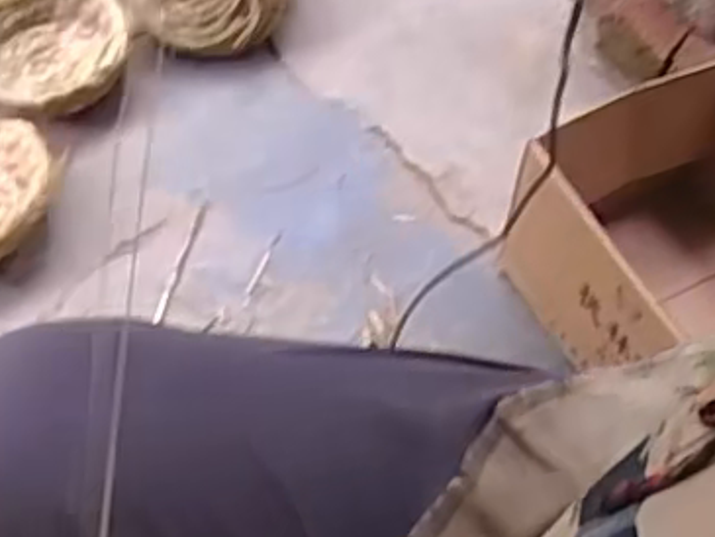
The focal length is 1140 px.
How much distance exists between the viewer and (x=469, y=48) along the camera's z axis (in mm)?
1276

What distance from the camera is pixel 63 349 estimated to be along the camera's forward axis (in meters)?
0.483

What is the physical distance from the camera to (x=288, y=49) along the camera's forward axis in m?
1.263

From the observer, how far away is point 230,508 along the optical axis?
18.72 inches

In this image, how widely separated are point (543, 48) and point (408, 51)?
0.500 feet

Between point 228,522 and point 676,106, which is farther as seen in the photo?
point 676,106

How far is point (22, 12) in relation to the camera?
1279 millimetres

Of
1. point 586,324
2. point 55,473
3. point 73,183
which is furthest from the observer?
point 73,183

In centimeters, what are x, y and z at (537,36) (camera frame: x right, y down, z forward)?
(20.4, -26.3, 127.4)

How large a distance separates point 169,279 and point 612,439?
69.3cm

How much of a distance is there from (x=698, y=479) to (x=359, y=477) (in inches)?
5.77

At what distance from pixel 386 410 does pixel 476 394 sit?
4.2 cm

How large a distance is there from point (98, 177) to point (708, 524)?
3.002 feet

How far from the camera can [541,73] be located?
126.1cm

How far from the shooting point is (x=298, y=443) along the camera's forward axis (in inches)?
19.06

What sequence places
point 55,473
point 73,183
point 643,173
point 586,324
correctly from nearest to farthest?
point 55,473
point 586,324
point 643,173
point 73,183

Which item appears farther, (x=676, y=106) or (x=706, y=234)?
(x=706, y=234)

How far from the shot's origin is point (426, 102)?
1263 mm

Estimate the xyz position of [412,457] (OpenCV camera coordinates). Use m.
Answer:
(0.023, 0.080, 0.490)

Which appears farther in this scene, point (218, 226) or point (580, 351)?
point (218, 226)

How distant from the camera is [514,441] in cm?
50.0

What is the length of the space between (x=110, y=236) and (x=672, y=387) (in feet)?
2.471

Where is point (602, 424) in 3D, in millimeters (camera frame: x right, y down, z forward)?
(108, 68, 504)
